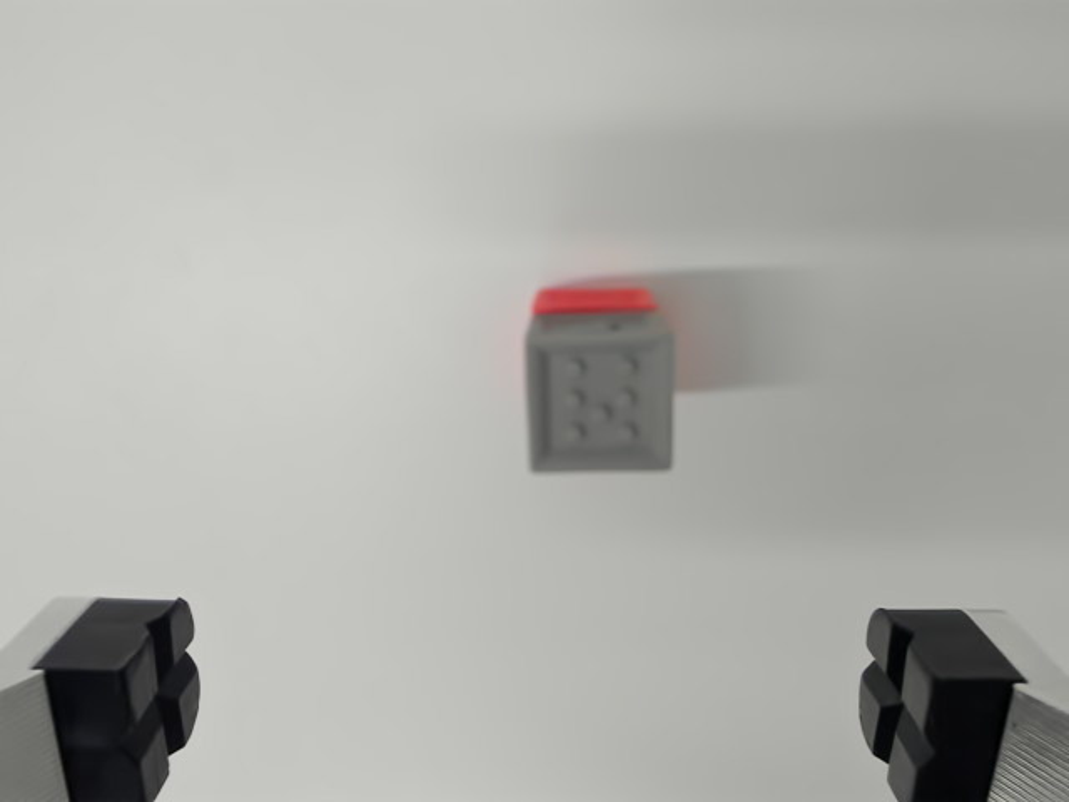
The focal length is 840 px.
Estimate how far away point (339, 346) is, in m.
0.419
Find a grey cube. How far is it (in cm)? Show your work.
Position in the image: (598, 368)
Edges: (599, 314), (603, 470)
Size in the image = sqrt((603 - 599)^2 + (470 - 314)^2) = 156 px
True size: about 6.3 cm
Distance = focal length * true size / size in the image = 840 * 6.3 / 156 = 33.9 cm
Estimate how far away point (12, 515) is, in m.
0.446
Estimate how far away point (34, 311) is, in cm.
42.0
